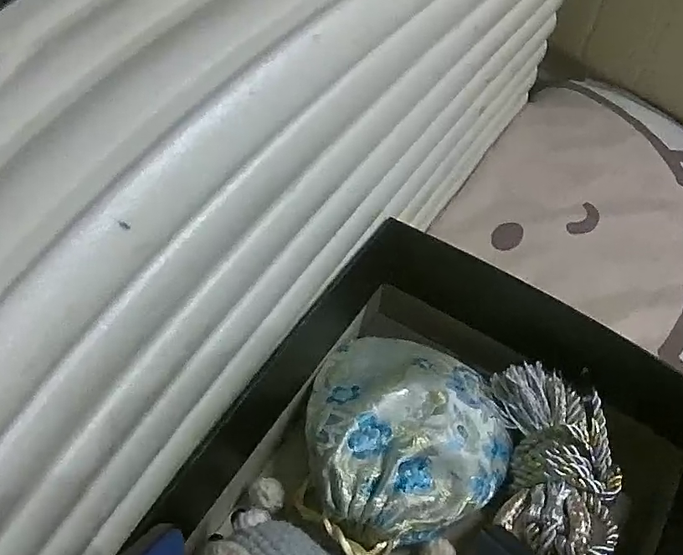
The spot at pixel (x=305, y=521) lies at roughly 241 mm from the camera.
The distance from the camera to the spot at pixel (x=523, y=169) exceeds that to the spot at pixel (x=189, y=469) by 194 mm.
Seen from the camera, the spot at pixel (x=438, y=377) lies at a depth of 260 mm.
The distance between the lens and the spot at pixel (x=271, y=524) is 211 mm.
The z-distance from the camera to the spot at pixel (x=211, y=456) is 210 mm.
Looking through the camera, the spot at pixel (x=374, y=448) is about 236 mm away.
